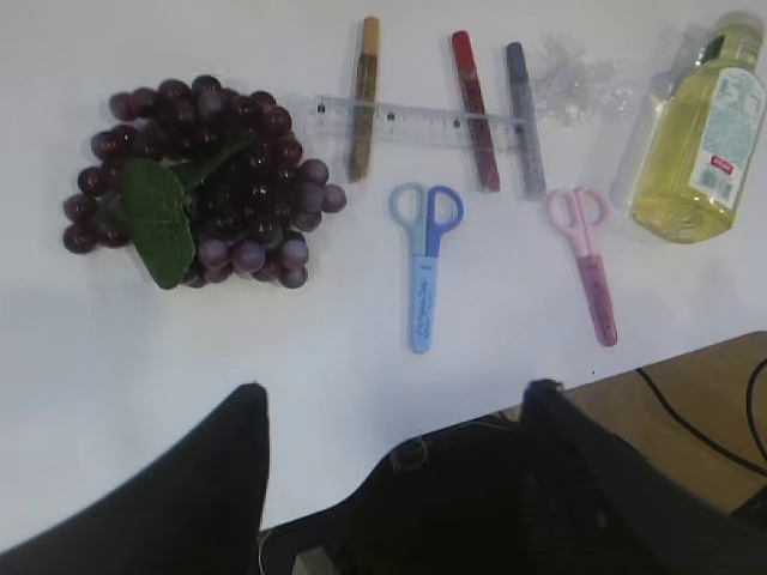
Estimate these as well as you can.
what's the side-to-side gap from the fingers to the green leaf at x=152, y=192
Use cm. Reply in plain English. The off-center distance of the green leaf at x=152, y=192 from the gripper centerline is 13.0cm to the left.
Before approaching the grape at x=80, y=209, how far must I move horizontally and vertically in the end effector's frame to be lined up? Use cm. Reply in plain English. To line the gripper up with the grape at x=80, y=209 in its own frame, it should move 18.4cm to the left and 2.1cm down.
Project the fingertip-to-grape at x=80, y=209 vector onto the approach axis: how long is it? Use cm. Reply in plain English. Depth-wise, along the approach, the grape at x=80, y=209 lies in front of the fingers by 24.0cm.
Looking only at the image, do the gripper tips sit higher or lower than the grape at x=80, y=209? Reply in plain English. The gripper tips are lower in the image.
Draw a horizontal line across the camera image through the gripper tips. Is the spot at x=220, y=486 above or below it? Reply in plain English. The spot at x=220, y=486 appears below the gripper tips in the camera image.
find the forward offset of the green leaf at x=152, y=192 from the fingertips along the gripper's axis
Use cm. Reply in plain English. Projected onto the approach axis, the distance from the fingertips to the green leaf at x=152, y=192 comes to 21.4cm.
